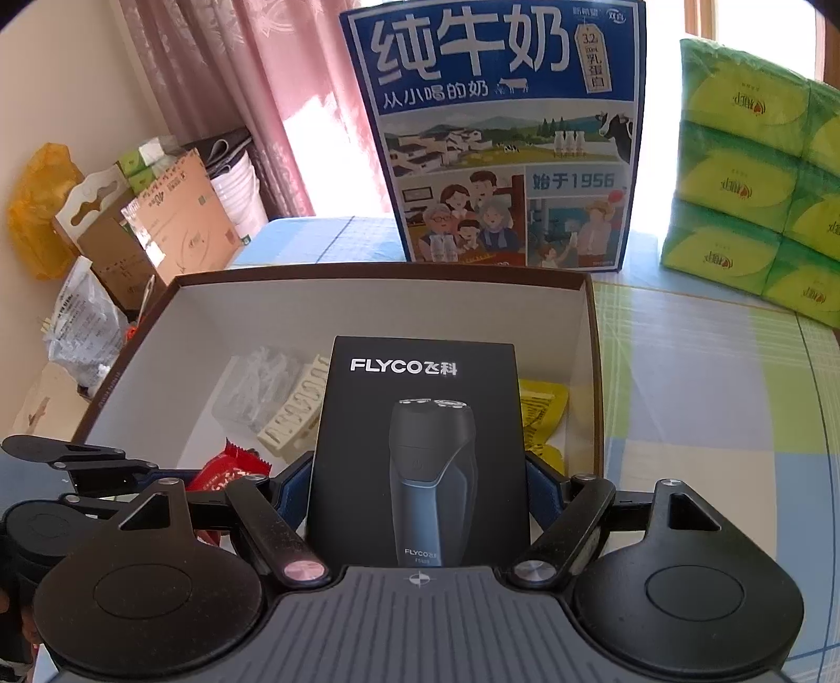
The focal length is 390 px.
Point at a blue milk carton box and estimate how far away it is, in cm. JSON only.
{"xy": [504, 137], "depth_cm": 27.1}
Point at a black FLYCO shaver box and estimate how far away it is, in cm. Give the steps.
Pixel: (420, 447)
Edge pixels: (316, 454), (523, 447)
Span in pixels = √((523 − 316)² + (454 − 447)²) = 207 px
Real span ≈ 6.9 cm
Distance from the camera = focal length × real span / span in pixels = 390 × 6.9 / 207 = 13.0 cm
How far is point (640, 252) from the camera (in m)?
0.384
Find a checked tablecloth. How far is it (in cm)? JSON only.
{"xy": [709, 394], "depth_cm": 26.7}
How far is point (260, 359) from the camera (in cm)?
34.7
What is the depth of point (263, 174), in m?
1.324
